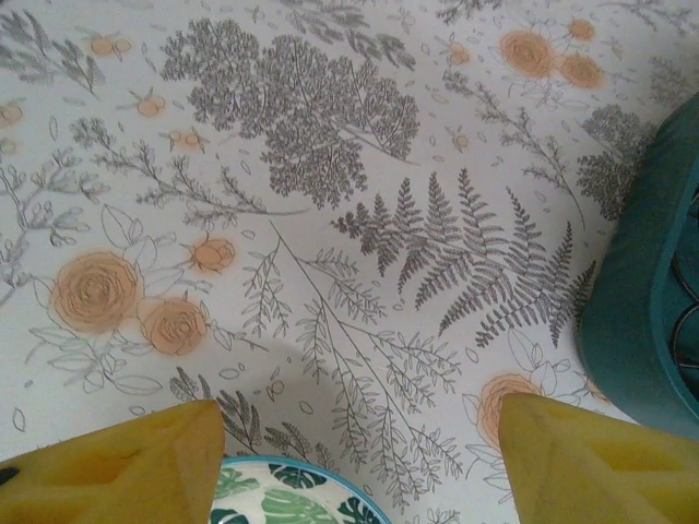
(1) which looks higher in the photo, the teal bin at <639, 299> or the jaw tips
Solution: the teal bin at <639, 299>
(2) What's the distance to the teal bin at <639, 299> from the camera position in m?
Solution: 0.181 metres
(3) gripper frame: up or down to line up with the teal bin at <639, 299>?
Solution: down
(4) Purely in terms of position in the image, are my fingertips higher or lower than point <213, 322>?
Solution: lower
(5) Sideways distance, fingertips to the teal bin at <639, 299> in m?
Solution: right by 0.121 metres
